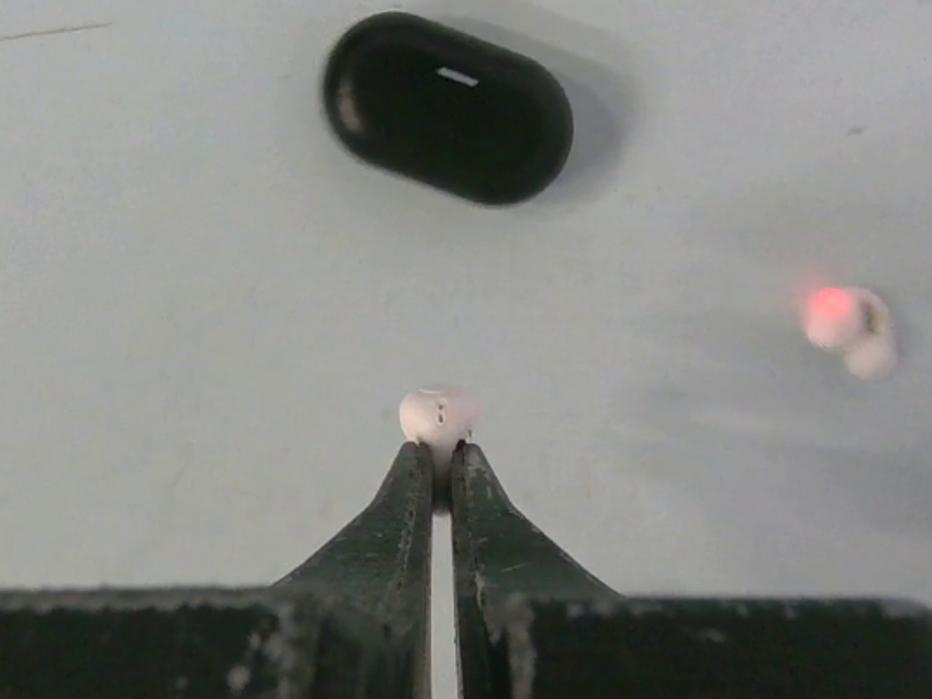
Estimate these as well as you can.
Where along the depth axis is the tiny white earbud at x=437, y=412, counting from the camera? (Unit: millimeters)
roughly 147 mm
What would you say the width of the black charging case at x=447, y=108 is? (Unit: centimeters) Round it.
roughly 4 cm
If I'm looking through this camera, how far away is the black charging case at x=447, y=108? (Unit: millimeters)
roughly 187 mm
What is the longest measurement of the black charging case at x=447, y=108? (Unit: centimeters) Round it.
roughly 7 cm
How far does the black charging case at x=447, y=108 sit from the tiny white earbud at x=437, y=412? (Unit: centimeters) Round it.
roughly 8 cm
